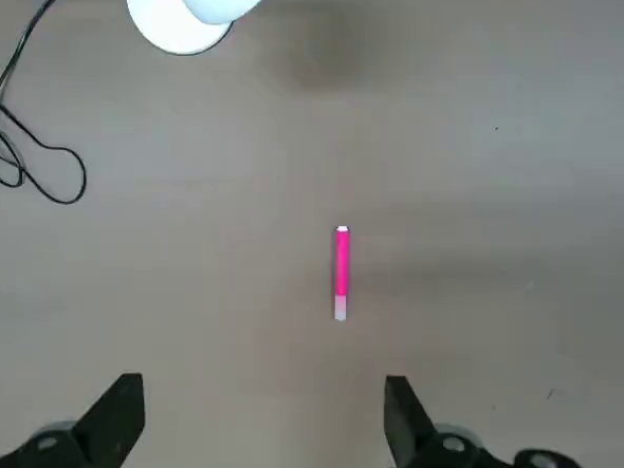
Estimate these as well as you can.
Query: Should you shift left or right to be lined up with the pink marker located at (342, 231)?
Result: right
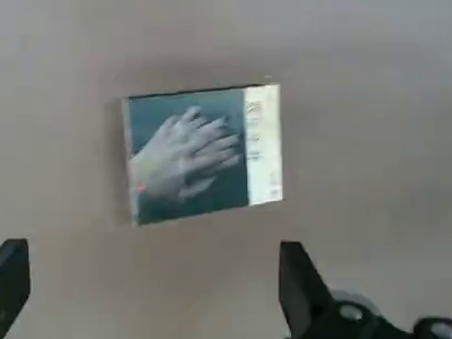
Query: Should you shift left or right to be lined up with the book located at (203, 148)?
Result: right
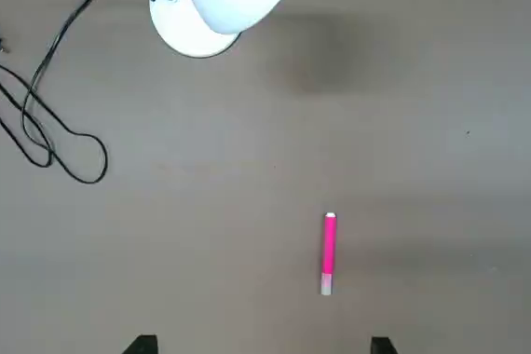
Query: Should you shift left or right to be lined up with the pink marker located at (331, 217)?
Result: right
